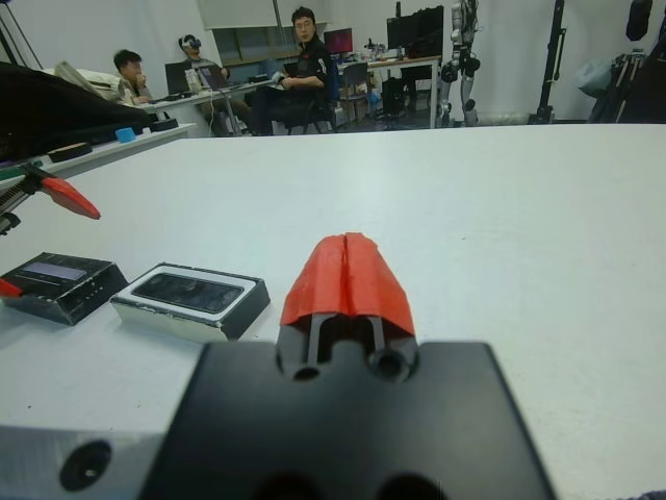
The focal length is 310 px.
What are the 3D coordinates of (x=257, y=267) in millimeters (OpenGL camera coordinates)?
(-77, 2, -280)

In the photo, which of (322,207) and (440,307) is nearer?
(440,307)

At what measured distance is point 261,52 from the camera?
11.406 feet

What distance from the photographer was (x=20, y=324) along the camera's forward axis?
0.252 metres

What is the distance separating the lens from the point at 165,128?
3.578 feet

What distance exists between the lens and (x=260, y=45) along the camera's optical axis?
135.75 inches

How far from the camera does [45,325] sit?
0.247 metres

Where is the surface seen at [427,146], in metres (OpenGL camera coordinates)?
(0.145, 0.213, -0.535)

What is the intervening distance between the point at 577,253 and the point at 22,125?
1.364 metres

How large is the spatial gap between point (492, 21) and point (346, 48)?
5.252ft

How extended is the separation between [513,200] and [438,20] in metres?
2.815

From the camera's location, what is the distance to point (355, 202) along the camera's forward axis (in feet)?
1.228

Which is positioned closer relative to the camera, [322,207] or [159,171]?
[322,207]

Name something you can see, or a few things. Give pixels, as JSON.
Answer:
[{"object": "person", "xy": [297, 63]}]

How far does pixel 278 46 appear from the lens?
3590 mm

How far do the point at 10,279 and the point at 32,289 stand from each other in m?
0.045

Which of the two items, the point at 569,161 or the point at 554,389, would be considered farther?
the point at 569,161

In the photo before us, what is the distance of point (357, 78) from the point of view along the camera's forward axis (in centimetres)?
275.4
